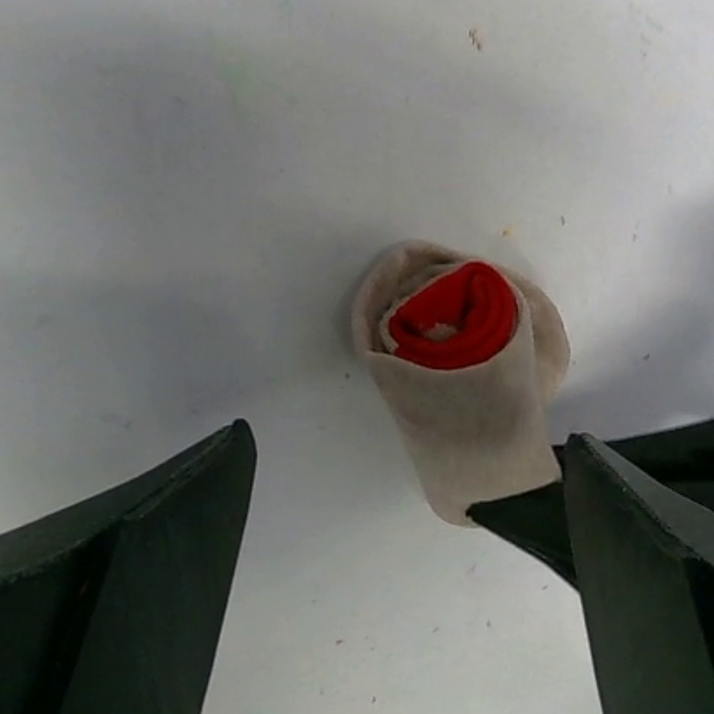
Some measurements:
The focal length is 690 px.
measured fingertip distance to the beige sock at <464, 377> (centimetres) ... 3
